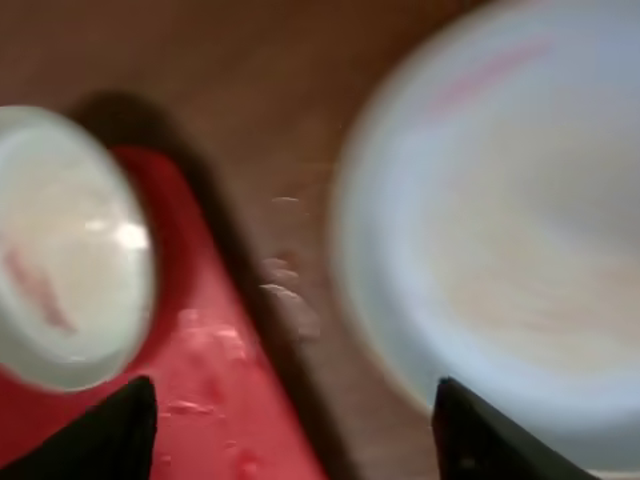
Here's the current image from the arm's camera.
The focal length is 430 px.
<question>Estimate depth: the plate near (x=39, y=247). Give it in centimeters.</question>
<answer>28.3 centimeters</answer>
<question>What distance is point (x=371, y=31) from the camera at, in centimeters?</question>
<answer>21.2 centimeters</answer>
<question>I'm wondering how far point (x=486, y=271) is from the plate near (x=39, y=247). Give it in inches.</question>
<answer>11.0 inches</answer>
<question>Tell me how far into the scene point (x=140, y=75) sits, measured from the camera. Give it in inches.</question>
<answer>10.3 inches</answer>
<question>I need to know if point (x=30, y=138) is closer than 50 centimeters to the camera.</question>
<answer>yep</answer>
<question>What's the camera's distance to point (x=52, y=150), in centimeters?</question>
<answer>26.1 centimeters</answer>
